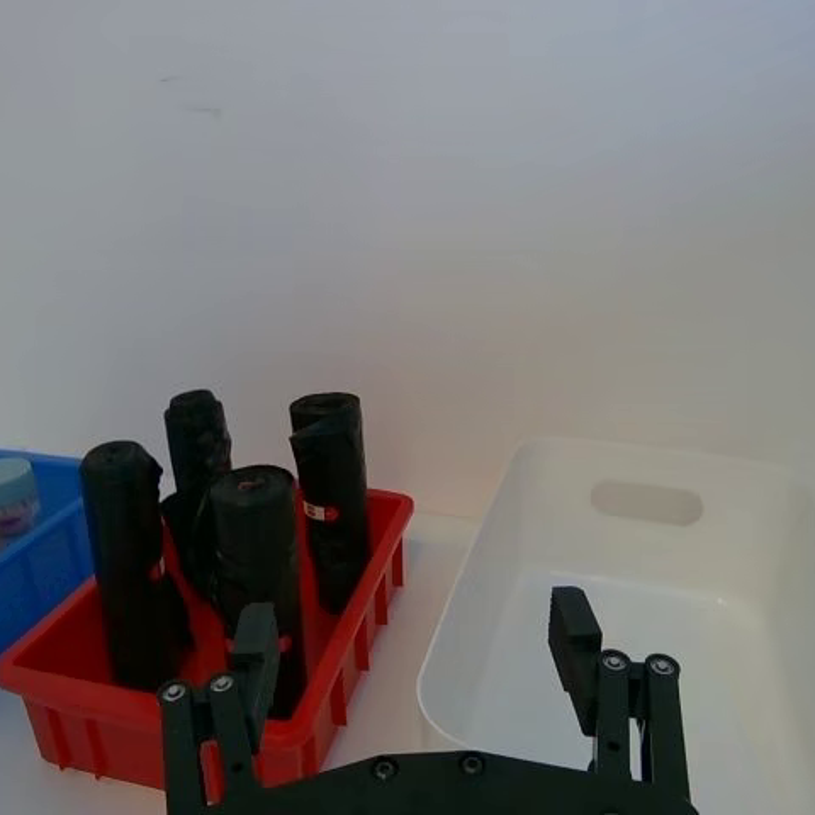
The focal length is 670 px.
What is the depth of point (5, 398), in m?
0.72
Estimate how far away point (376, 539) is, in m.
0.51
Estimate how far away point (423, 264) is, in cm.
53.7
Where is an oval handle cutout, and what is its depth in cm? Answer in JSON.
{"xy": [640, 501], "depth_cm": 49.0}
